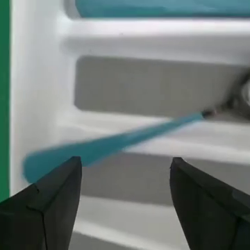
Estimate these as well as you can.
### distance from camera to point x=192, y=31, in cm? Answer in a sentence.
Seen from the camera, point x=192, y=31 lies at a depth of 12.4 centimeters.

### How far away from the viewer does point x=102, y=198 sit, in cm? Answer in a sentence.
Point x=102, y=198 lies at roughly 15.1 centimeters from the camera.

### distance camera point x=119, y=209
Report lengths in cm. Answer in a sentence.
The distance from the camera to point x=119, y=209 comes out to 15.2 centimeters.

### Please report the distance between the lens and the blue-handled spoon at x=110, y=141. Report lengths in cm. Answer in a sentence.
Seen from the camera, the blue-handled spoon at x=110, y=141 lies at a depth of 14.1 centimeters.

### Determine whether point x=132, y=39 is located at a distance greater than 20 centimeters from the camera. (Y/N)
N.

